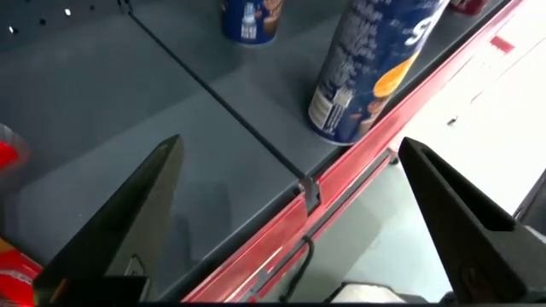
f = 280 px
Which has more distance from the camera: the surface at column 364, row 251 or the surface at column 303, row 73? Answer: The surface at column 364, row 251, I'd say.
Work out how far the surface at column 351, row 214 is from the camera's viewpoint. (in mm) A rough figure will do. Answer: Roughly 1252 mm.
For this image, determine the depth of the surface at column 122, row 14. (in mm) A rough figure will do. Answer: Roughly 332 mm.
